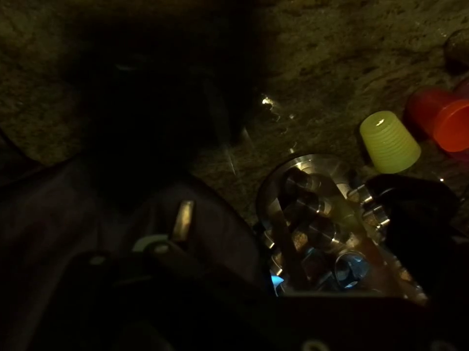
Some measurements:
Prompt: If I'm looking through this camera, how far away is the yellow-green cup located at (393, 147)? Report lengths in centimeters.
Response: It's 56.7 cm away.

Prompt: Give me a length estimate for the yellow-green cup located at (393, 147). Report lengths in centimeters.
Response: Roughly 10.3 cm at its longest.

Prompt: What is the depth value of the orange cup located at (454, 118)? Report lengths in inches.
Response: It's about 20.4 in away.

